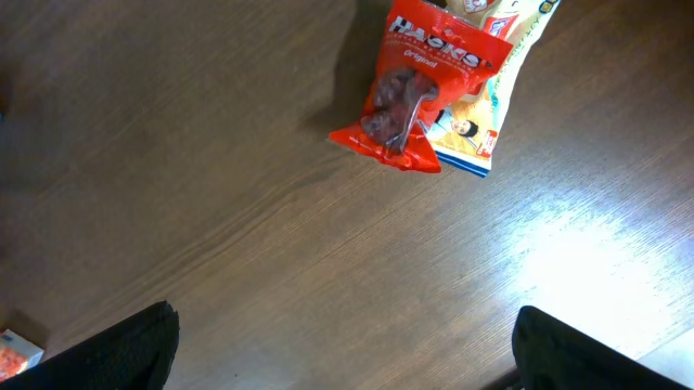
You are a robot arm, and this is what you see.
Depth to point [676, 100], please. 366 mm
Depth of point [101, 153] from the viewer? 403 mm
How far is point [676, 100] located from point [382, 26]? 318 mm
How far is point [646, 209] away from point [358, 44]? 361 mm
Distance, point [101, 153] to point [385, 295]? 367 mm
